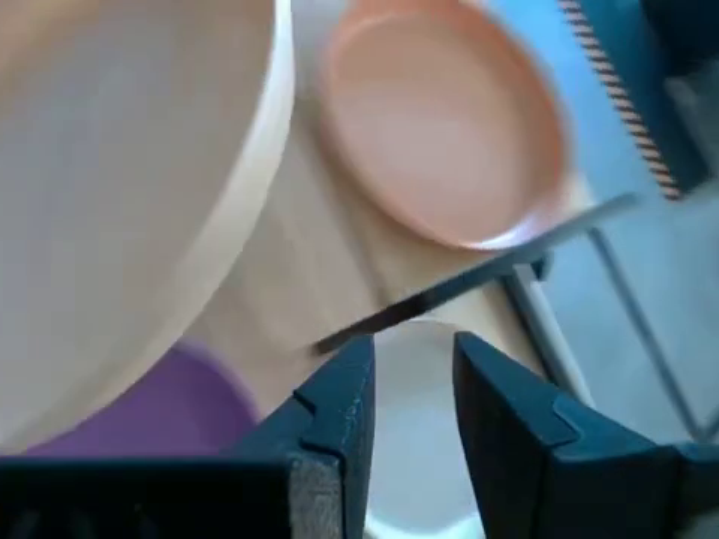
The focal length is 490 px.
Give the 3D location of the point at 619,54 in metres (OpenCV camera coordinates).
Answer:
(1.268, -1.049, 2.320)

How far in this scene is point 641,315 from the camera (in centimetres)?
187.9

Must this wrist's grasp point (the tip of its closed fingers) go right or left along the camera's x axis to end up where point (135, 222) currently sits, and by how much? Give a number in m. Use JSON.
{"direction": "left", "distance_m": 0.071}

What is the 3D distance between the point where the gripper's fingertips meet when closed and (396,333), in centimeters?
32.8

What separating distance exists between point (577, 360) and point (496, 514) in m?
1.79

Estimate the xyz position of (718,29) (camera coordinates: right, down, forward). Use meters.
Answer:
(1.738, -1.165, 2.288)

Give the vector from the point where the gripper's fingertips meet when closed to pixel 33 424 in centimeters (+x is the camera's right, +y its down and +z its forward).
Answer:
(-9.0, 1.8, 0.6)

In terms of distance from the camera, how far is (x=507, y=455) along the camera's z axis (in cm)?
7.3

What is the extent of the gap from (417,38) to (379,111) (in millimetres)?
71

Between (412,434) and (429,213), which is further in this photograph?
(412,434)

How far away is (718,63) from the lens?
2.58 meters

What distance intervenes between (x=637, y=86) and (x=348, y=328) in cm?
251.7

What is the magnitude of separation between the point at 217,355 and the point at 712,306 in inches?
94.24

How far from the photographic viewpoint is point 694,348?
6.437 ft

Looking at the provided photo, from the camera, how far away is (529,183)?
0.34 metres

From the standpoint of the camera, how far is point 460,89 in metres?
0.34

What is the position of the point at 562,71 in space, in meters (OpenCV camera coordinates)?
(0.890, -0.870, 2.095)

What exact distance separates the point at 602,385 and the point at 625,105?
4.405 ft

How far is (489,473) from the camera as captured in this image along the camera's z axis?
82mm

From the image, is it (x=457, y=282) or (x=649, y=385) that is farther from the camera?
(x=649, y=385)

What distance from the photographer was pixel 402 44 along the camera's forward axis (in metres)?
0.32

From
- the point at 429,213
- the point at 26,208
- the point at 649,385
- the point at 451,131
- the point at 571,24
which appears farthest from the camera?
the point at 571,24

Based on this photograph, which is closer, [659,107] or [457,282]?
[457,282]

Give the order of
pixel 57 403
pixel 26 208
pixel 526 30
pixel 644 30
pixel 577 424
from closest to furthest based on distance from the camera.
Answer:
pixel 577 424 < pixel 57 403 < pixel 26 208 < pixel 526 30 < pixel 644 30

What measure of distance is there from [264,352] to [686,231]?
2.38 meters

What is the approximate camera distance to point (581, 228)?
0.995ft

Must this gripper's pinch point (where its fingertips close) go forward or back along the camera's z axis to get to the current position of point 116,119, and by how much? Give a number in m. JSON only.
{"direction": "forward", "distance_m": 0.043}
